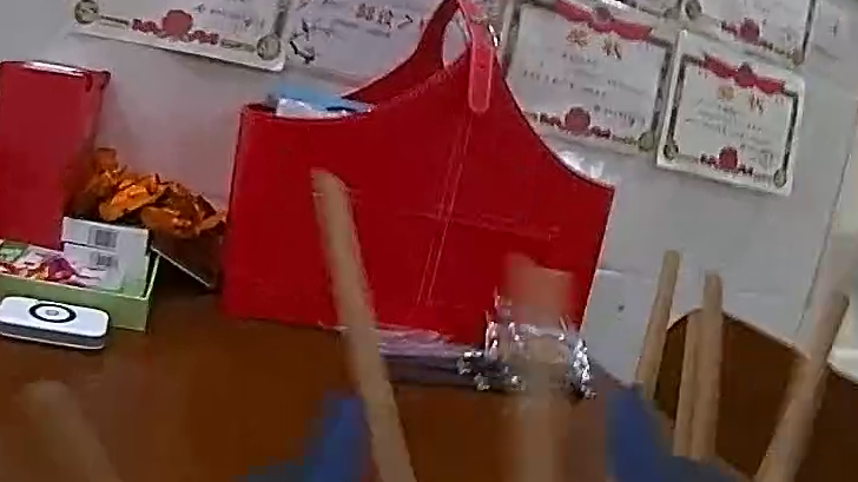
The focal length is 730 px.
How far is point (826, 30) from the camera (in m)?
1.13
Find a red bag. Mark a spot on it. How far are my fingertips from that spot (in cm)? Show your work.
Where the fingertips would meet: at (479, 416), depth ≈ 13.1 cm
Red bag: at (450, 179), depth ≈ 72.8 cm
Ahead = object depth - fingertip depth = 72.8 - 13.1 = 59.7 cm
Right of the fingertips ≈ -3.0 cm
Down from the fingertips ≈ -8.2 cm
Total distance = √(ahead² + right² + down²) = √(59.7² + (-3.0)² + (-8.2)²) = 60.3 cm
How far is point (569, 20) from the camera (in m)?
0.96
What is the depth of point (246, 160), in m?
0.68
